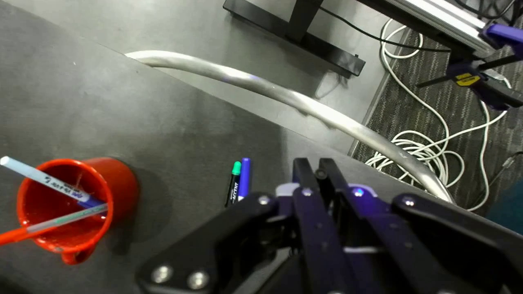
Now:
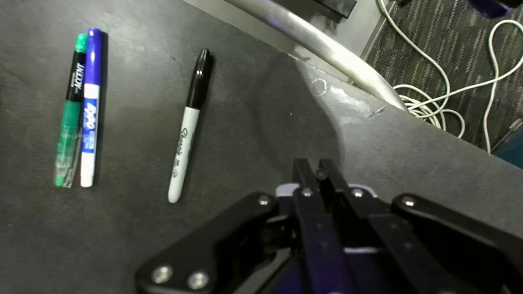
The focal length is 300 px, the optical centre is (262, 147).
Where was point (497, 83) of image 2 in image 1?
[489, 126]
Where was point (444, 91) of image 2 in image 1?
[444, 135]
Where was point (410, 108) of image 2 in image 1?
[416, 150]
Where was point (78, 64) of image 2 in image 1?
[235, 183]
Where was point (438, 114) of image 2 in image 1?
[440, 155]
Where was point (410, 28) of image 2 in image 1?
[411, 82]
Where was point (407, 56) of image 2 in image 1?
[409, 105]
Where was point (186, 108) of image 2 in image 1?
hidden
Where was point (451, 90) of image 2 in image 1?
[450, 134]
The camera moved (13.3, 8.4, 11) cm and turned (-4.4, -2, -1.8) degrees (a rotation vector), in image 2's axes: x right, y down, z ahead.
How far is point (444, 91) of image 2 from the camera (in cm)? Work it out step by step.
Match in image 1: (444, 135)
Lens distortion: small
Without the rotation = (444, 135) rotated by (4.4, 2, 1.8) degrees = (460, 117)
Shift in y = 117 − 91 = 26 px
Pixels from centre = 117 − 147 = -30 px
Depth = (focal length × move down − pixels from centre × move ahead) ÷ shift = (300 × 8.4 − (-30) × 11) ÷ 26 = (2520 − (-330)) ÷ 26 = 2850 ÷ 26 = 109.6 cm
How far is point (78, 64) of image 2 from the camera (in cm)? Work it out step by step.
Match in image 1: (235, 183)
Lens distortion: small
Without the rotation = (235, 183) rotated by (4.4, 2, 1.8) degrees = (245, 159)
Shift in x = 245 − 78 = 167 px
Pixels from centre = 245 − 262 = -17 px
Depth = (focal length × move right − pixels from centre × move ahead) ÷ shift = (300 × 13.3 − (-17) × 11) ÷ 167 = (3990 − (-187)) ÷ 167 = 4177 ÷ 167 = 25.0 cm
